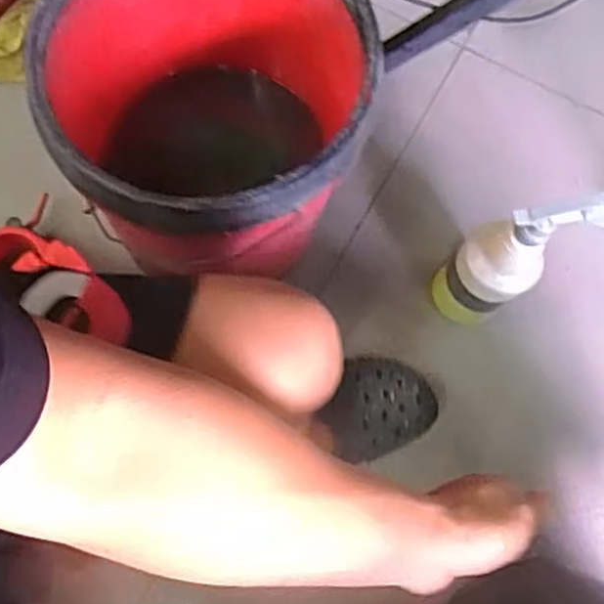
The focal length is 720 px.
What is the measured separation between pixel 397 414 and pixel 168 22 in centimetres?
52.3

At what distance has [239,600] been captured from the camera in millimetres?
851

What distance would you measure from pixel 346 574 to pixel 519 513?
0.421 ft

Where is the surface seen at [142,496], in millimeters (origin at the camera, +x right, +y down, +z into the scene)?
(-72, 85, 323)

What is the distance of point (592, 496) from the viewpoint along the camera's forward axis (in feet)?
2.988

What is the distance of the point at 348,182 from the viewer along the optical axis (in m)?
0.952

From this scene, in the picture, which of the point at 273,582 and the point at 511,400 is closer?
the point at 273,582

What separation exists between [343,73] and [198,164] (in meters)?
0.196

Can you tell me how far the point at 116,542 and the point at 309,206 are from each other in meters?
0.358

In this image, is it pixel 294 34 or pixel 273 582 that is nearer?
pixel 273 582

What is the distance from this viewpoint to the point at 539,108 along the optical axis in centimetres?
108.0

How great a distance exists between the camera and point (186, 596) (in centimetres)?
84.3

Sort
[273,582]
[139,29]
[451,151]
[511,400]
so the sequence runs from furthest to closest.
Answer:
1. [451,151]
2. [511,400]
3. [139,29]
4. [273,582]

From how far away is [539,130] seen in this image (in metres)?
1.075

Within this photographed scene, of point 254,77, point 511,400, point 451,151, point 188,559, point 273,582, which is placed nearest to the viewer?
point 188,559

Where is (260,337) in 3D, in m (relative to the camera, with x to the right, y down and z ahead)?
(-0.026, 0.019, 0.425)

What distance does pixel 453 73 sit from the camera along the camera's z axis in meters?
1.079

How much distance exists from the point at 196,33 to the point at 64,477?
644mm

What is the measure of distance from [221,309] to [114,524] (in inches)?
5.63

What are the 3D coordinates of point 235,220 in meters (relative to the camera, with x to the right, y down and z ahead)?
(-0.056, -0.069, 0.587)

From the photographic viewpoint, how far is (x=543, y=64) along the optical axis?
1.100m

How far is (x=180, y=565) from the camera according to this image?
364 mm

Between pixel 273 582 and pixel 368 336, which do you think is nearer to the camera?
pixel 273 582
